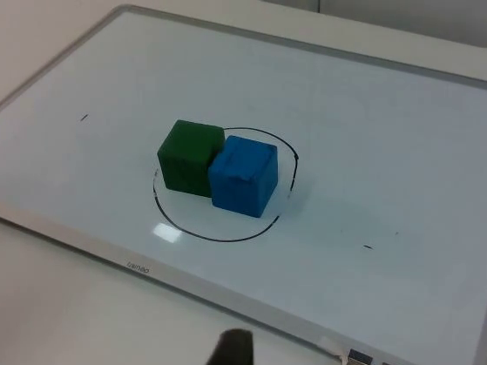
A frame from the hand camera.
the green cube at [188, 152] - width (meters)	0.05
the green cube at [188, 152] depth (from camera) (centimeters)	48
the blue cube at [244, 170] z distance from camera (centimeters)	46
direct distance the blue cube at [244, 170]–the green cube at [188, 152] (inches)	2
